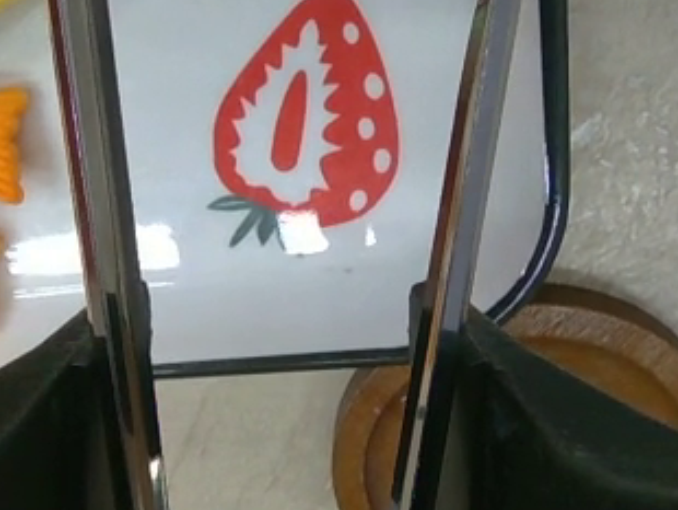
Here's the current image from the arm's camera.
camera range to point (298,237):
8.8in.
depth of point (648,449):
3.1in.
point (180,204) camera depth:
8.7in.
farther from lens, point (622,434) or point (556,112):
Point (556,112).
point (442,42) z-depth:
7.9in.
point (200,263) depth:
9.0in.
